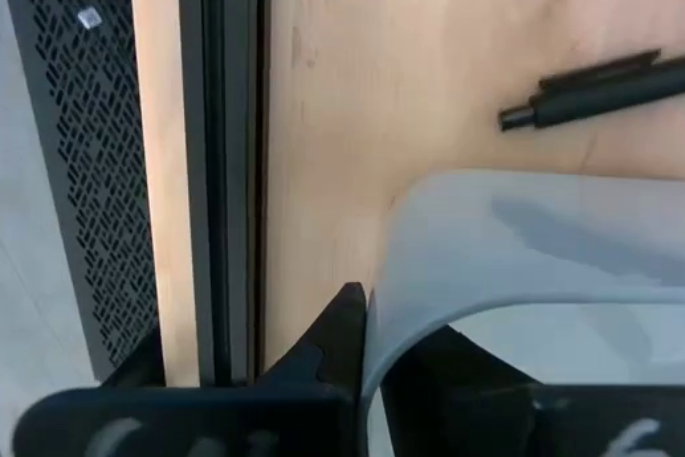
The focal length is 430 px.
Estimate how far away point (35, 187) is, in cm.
120.3
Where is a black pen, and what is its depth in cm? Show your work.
Position in the image: (627, 82)
Endpoints: (616, 60), (628, 106)
Size in pixels = √((628 - 616)² + (106 - 60)²) = 48 px
Actual size ≈ 1.2 cm
Distance from the camera = focal length · actual size / size in pixels = 430 · 1.2 / 48 = 10.8 cm
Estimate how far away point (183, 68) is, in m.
0.12
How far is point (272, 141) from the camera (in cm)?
13.8
